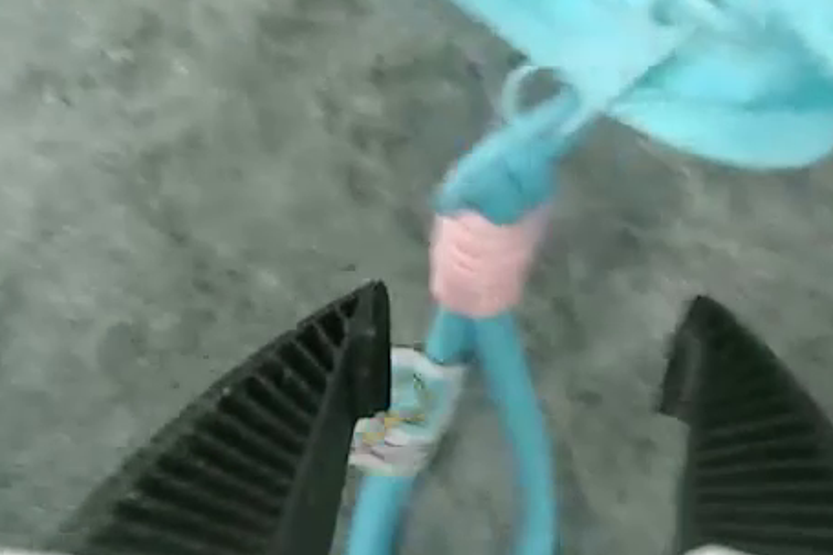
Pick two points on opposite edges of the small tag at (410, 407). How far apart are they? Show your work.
True span ≈ 2.7 cm
Endpoints: (379, 473), (433, 361)
Span in the image = √((433 − 379)² + (473 − 361)²) = 124 px
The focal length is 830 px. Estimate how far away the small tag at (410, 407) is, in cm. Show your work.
Depth = focal length × true span ÷ span in the image = 830 × 2.7 ÷ 124 = 18.1 cm
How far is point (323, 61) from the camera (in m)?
0.21
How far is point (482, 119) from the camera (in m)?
0.20
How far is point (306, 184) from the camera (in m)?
0.20
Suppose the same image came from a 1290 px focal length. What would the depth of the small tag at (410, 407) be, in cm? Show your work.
Depth = focal length × true span ÷ span in the image = 1290 × 2.7 ÷ 124 = 28.1 cm
